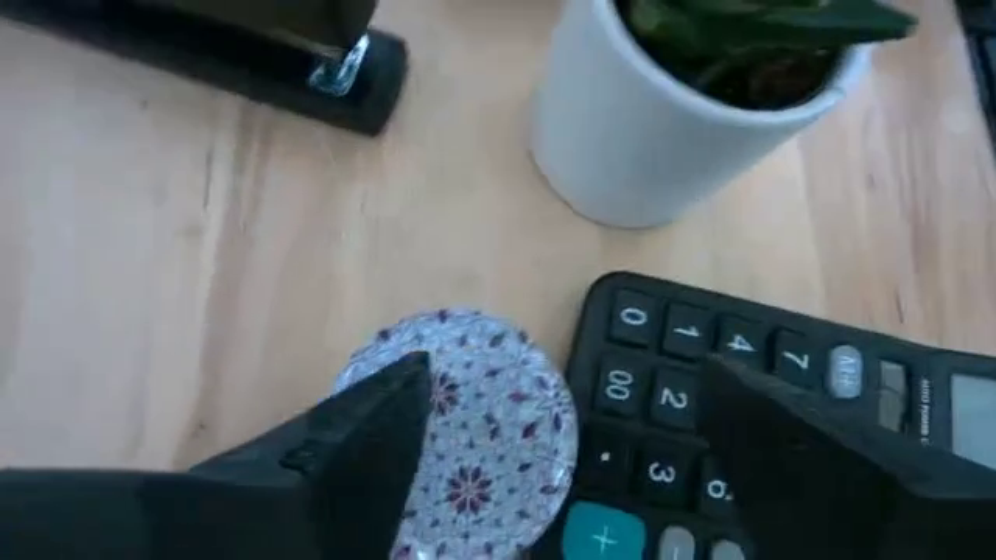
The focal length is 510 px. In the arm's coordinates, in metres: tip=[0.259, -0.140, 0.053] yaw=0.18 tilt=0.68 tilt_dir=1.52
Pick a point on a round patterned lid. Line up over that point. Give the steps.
Round patterned lid: at (459, 428)
Going straight down, the gripper lands at: (524, 385)
Offset right in the image ≈ -0.017 m
Offset up in the image ≈ -0.011 m
Image right, in the arm's axes = (cos(yaw), sin(yaw)) = (cos(0.18), sin(0.18)) = (0.984, 0.179)
Image up, in the arm's axes = (-sin(yaw), cos(yaw)) = (-0.179, 0.984)
Move = offset right · image right + offset up · image up = -0.017 · (0.984, 0.179) + (-0.011) · (-0.179, 0.984) = (-0.015, -0.014) m
Goal = tip + move = (0.259, -0.140) + (-0.015, -0.014) = (0.244, -0.154) m
Distance to move = √((-0.015)² + (-0.014)²) = 0.021 m
Lined up already (within 0.02 m)? 0.021 ≥ 0.02, so no
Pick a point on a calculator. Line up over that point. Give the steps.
Calculator: at (673, 400)
Going straight down, the gripper lands at: (524, 385)
Offset right in the image ≈ 0.047 m
Offset up in the image ≈ -0.003 m
Image right, in the arm's axes = (cos(yaw), sin(yaw)) = (cos(0.18), sin(0.18)) = (0.984, 0.179)
Image up, in the arm's axes = (-sin(yaw), cos(yaw)) = (-0.179, 0.984)
Move = offset right · image right + offset up · image up = 0.047 · (0.984, 0.179) + (-0.003) · (-0.179, 0.984) = (0.047, 0.005) m
Goal = tip + move = (0.259, -0.140) + (0.047, 0.005) = (0.306, -0.135) m
Distance to move = √(0.047² + 0.005²) = 0.047 m
Lined up already (within 0.02 m)? 0.047 ≥ 0.02, so no
